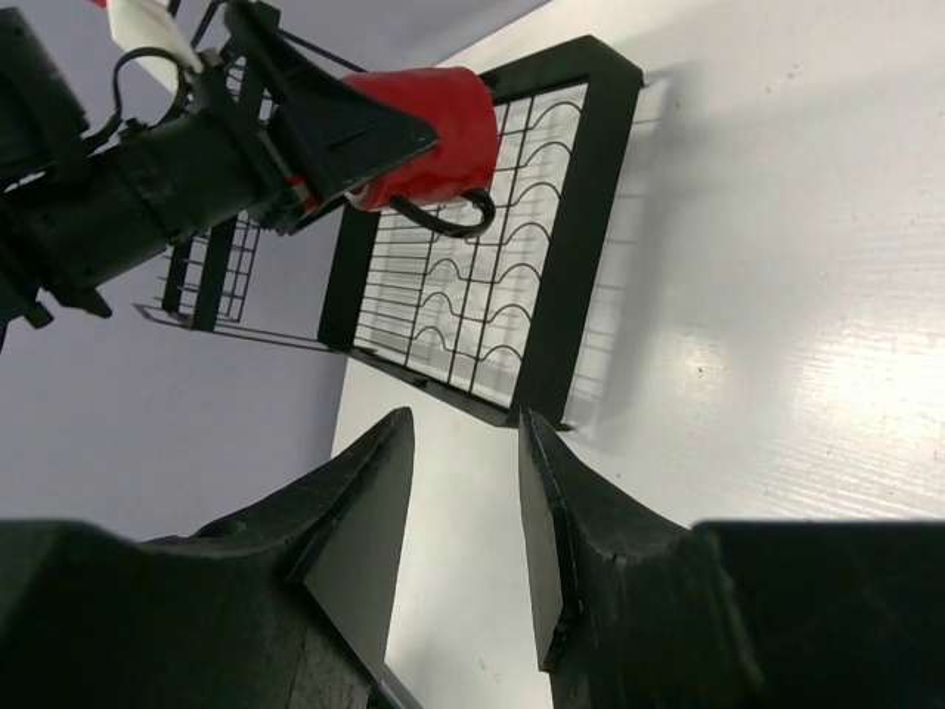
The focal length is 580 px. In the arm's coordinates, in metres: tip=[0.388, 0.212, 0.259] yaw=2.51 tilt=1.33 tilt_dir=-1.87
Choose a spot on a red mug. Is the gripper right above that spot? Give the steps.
Red mug: pixel (451, 99)
Spot straight below the gripper: (863, 472)
Error right in the picture ≈ -0.125 m
Error up in the picture ≈ 0.222 m
Picture right, in the arm's axes = (cos(yaw), sin(yaw)) = (cos(2.51), sin(2.51)) = (-0.807, 0.590)
Picture up, in the arm's axes = (-sin(yaw), cos(yaw)) = (-0.590, -0.807)
Move = error right * picture right + error up * picture up = -0.125 * (-0.807, 0.590) + 0.222 * (-0.590, -0.807) = (-0.030, -0.253) m
New position = tip + move = (0.388, 0.212) + (-0.030, -0.253) = (0.358, -0.041) m
Distance to move = sqrt((-0.030)^2 + (-0.253)^2) = 0.255 m
Lined up (within 0.02 m)? 0.255 >= 0.02, so no
